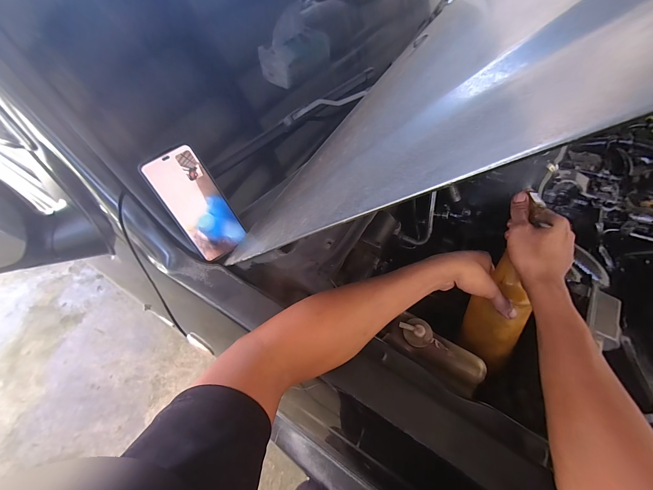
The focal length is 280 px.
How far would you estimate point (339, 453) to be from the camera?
439 millimetres

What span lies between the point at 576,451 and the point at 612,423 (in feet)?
0.15

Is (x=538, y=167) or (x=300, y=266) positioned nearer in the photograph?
(x=300, y=266)

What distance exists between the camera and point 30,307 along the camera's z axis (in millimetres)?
1630

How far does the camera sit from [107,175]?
402 mm

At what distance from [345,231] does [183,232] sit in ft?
0.81

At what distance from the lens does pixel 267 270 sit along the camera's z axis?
449 millimetres

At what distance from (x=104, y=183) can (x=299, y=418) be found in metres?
0.47

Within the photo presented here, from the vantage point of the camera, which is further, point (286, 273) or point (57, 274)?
point (57, 274)

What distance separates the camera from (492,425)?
14.35 inches

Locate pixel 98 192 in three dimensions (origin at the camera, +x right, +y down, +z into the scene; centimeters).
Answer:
(-33.1, -7.6, 40.6)

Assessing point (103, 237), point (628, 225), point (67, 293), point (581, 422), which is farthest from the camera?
point (67, 293)

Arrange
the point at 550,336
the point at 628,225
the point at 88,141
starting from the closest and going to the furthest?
the point at 550,336 < the point at 88,141 < the point at 628,225

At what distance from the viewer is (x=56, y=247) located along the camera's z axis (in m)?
0.45

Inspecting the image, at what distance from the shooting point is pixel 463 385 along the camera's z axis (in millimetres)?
428

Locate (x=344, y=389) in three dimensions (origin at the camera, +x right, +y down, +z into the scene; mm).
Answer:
(21, 174, 336)

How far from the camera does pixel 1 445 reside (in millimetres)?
1254

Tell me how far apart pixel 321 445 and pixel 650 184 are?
0.91m

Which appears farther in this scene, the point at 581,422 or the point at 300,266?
the point at 300,266

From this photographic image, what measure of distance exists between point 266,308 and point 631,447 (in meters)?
0.39

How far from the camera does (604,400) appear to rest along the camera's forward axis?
282 mm

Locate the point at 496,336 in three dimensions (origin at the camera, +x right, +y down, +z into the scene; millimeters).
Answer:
(287, 154, 471)

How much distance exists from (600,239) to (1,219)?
1205mm
